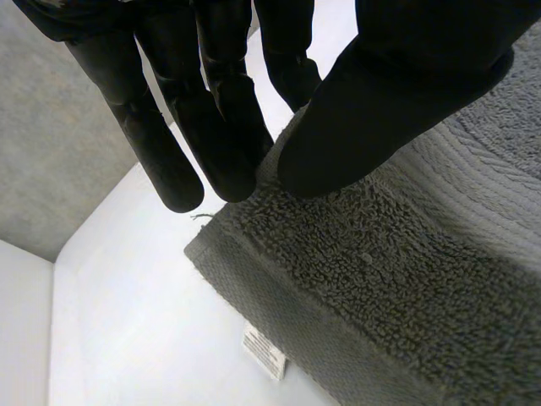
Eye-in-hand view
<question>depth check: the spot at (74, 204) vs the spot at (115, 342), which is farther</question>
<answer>the spot at (74, 204)</answer>
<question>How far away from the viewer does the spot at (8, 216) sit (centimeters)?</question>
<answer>roughly 60.4 centimetres</answer>
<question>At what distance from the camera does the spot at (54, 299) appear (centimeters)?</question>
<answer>roughly 54.9 centimetres</answer>
